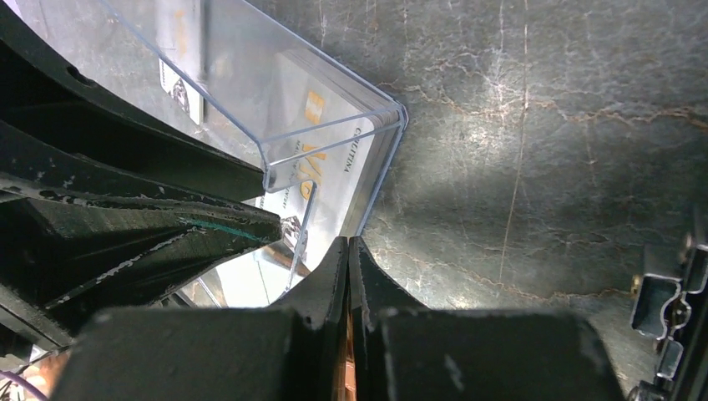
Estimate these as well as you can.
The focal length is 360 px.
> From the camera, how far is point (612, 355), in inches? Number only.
4.3
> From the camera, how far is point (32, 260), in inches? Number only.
4.3
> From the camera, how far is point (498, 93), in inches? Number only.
4.2
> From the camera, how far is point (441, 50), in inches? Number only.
4.5
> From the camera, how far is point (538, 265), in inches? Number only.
4.5
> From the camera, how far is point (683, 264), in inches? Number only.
2.5
